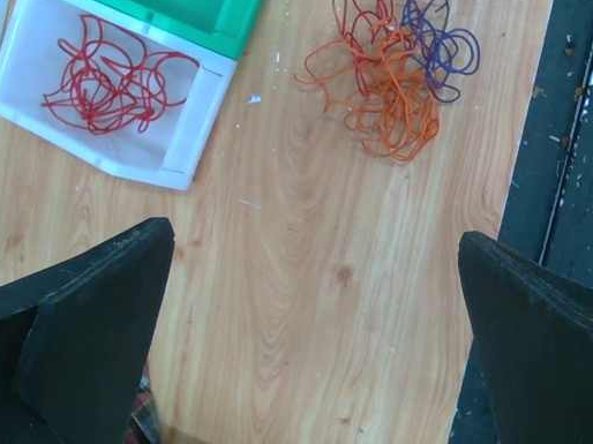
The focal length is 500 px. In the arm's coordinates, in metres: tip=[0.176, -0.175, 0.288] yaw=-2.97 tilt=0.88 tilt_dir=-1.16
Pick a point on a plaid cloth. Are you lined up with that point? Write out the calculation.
Plaid cloth: pixel (145, 421)
Spot straight below the gripper: (406, 188)
Error right in the image: about -0.233 m
Error up in the image: about -0.228 m
Image right, in the arm's axes = (cos(yaw), sin(yaw)) = (cos(-2.97), sin(-2.97)) = (-0.985, -0.171)
Image up, in the arm's axes = (-sin(yaw), cos(yaw)) = (0.171, -0.985)
Move = error right * image right + error up * image up = -0.233 * (-0.985, -0.171) + (-0.228) * (0.171, -0.985) = (0.191, 0.264) m
New position = tip + move = (0.176, -0.175) + (0.191, 0.264) = (0.367, 0.089) m
Length of the move = sqrt(0.191^2 + 0.264^2) = 0.326 m
Lined up (within 0.02 m)? 0.326 >= 0.02, so no
